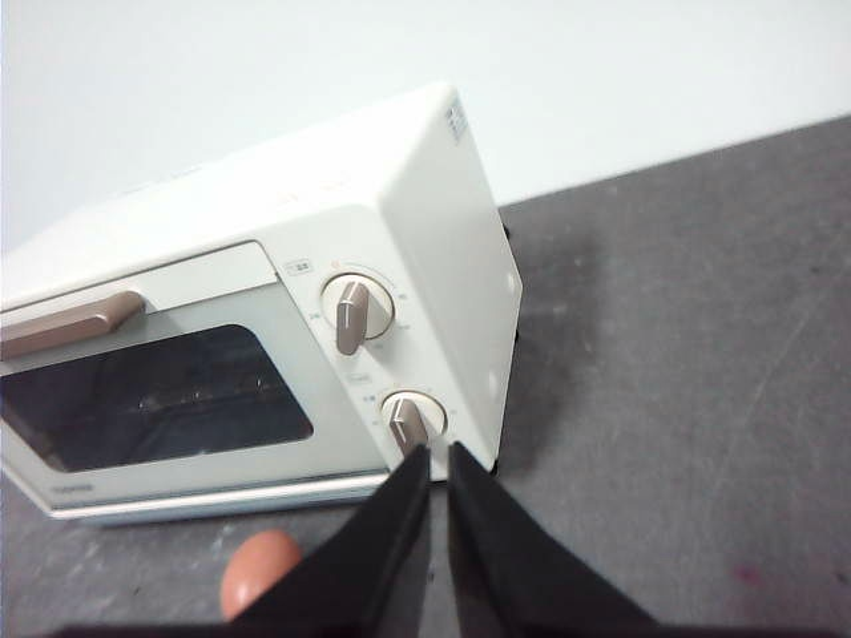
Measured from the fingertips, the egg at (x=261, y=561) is 10 inches away.
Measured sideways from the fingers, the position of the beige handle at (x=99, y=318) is 6 inches to the left.
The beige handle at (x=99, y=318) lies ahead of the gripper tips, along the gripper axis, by 7 inches.
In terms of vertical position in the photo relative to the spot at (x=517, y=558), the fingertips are further up.
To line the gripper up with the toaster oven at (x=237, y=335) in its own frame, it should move 4 inches to the left and 2 inches down.
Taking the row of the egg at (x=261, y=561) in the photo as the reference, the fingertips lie above it.
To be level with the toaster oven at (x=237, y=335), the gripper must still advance 8 inches.
